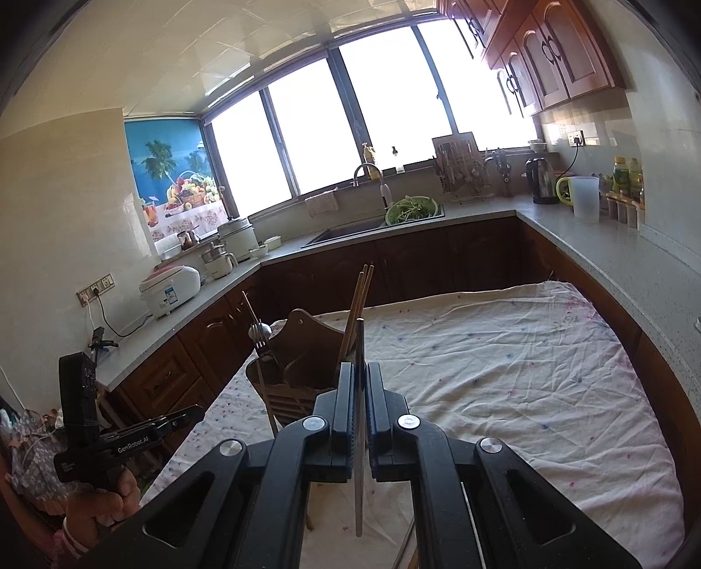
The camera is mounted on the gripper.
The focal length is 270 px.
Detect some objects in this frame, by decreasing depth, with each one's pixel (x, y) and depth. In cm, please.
white towel: [327, 201], 181.0 cm
white rice cooker: [238, 235], 172.7 cm
yellow soap bottle: [369, 152], 160.3 cm
green vegetable basket: [408, 208], 144.9 cm
white rice cooker: [166, 289], 110.8 cm
black electric kettle: [539, 174], 95.4 cm

